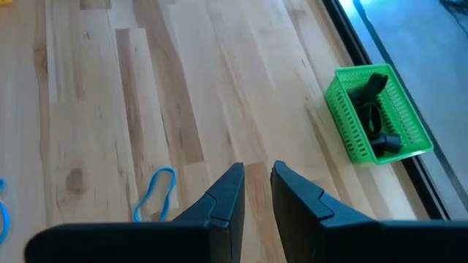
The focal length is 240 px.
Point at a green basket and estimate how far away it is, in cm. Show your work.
Location: (402, 123)
Opposite edges: (355, 67), (395, 161)
Span in the image = √((395 - 355)² + (161 - 67)²) = 102 px
Real span ≈ 15.4 cm
Depth = focal length · real span / span in the image = 240 · 15.4 / 102 = 36.2 cm
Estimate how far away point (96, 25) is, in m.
0.352
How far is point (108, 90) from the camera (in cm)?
32.1
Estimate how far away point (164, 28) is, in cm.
37.9
